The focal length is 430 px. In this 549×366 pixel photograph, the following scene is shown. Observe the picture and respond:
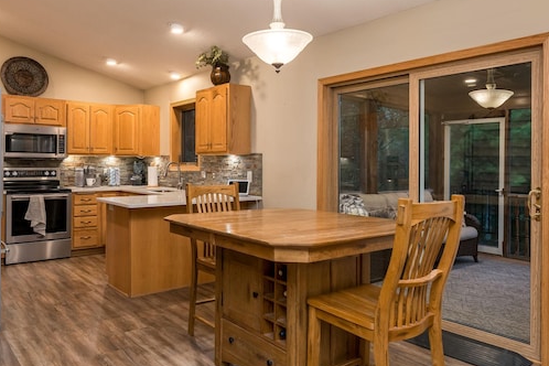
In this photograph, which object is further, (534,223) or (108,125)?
(108,125)

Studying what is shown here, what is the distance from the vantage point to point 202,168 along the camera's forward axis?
5.71 m

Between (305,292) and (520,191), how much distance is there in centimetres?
176

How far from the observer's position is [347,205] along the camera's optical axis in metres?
4.10

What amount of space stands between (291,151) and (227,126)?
0.84 metres

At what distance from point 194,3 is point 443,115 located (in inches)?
93.3

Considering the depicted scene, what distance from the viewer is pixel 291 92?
14.4 ft

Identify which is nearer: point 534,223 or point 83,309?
point 534,223

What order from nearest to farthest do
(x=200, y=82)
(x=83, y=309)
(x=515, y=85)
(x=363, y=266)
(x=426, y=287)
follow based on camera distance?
(x=426, y=287), (x=363, y=266), (x=515, y=85), (x=83, y=309), (x=200, y=82)

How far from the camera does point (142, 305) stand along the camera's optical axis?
377 cm

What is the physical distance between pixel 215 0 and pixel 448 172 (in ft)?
7.94

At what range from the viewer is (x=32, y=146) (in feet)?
18.3

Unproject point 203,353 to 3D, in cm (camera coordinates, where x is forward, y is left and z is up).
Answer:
(285, 47, -112)

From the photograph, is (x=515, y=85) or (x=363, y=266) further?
(x=515, y=85)

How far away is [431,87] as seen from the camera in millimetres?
3333

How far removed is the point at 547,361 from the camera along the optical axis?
273cm

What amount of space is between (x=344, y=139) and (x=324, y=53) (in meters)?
0.83

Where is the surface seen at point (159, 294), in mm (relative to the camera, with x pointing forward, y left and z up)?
(4102, 1103, -1067)

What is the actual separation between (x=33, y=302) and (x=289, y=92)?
123 inches

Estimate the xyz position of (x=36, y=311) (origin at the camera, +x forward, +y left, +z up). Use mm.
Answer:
(3543, 1983, -1070)

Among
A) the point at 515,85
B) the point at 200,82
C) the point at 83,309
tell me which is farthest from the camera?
the point at 200,82

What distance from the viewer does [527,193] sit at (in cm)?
289

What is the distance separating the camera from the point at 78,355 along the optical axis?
2.76 meters
